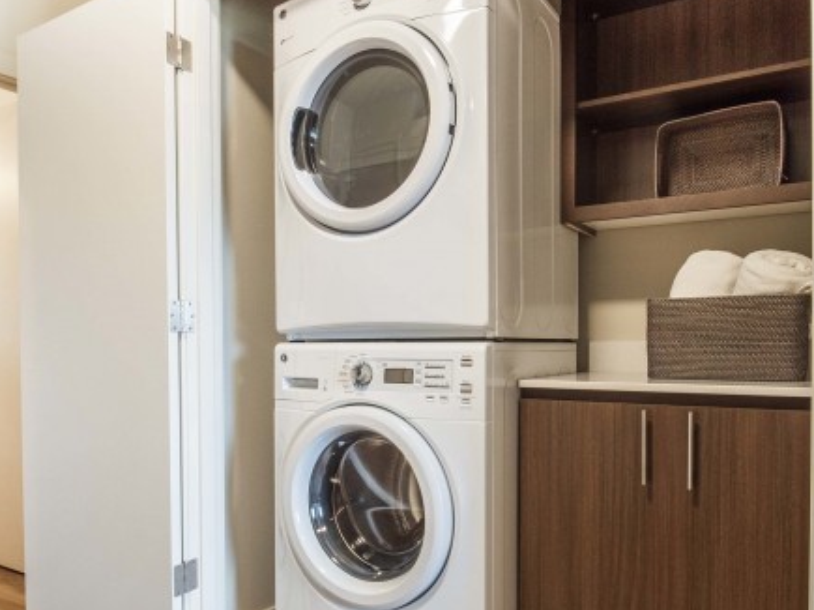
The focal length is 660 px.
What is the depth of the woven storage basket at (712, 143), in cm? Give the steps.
Endpoints: (655, 156), (786, 142)
Real size ≈ 35.6 cm
Apparent size = √((786 - 655)² + (156 - 142)²) = 132 px
Depth = focal length × real size / apparent size = 660 × 35.6 / 132 = 178.0 cm
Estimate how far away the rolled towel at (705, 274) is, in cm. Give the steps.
Endpoints: (675, 274), (739, 274)
Real size ≈ 15.5 cm
Apparent size = 739 - 675 = 64 px
Depth = focal length × real size / apparent size = 660 × 15.5 / 64 = 159.8 cm
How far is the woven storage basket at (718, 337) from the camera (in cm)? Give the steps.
Endpoints: (646, 337), (811, 338)
Real size ≈ 36.2 cm
Apparent size = √((811 - 646)² + (338 - 337)²) = 165 px
Depth = focal length × real size / apparent size = 660 × 36.2 / 165 = 144.8 cm
